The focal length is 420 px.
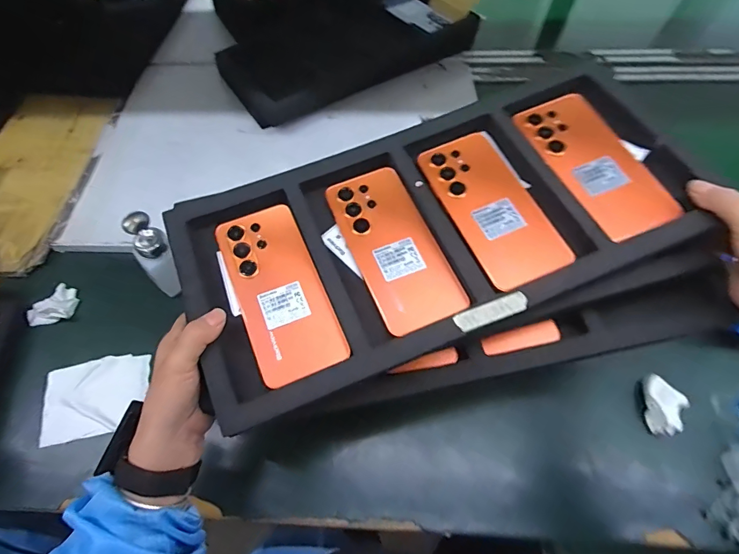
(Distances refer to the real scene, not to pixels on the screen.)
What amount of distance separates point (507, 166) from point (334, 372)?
0.274 m

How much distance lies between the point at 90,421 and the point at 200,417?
0.261m

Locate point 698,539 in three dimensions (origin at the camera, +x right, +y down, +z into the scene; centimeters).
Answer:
(34.3, 27.7, 47.5)

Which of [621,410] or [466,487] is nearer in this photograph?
[466,487]

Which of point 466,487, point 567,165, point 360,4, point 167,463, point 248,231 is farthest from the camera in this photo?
point 360,4

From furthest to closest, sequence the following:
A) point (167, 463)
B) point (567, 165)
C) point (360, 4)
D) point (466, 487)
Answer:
point (360, 4), point (466, 487), point (567, 165), point (167, 463)

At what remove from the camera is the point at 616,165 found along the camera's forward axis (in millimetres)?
428

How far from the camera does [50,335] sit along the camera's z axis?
52.9cm

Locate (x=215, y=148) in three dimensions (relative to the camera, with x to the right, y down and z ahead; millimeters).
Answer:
(-278, -229, 718)

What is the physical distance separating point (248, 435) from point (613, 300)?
450 millimetres

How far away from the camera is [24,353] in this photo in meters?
0.509

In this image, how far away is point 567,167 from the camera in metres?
0.431

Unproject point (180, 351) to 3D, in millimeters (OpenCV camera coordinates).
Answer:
(-153, 60, 320)

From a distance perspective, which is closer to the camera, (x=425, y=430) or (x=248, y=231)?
(x=248, y=231)

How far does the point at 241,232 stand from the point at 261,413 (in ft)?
0.561

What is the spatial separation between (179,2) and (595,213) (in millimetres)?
1046

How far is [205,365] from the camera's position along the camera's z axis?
0.330 m

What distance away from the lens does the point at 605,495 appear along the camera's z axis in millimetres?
509

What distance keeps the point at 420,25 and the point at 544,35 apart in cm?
72.4

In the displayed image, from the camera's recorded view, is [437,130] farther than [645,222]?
Yes

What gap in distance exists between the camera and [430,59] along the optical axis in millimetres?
853

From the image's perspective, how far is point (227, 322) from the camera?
0.352 m

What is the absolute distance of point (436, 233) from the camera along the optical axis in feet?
1.324
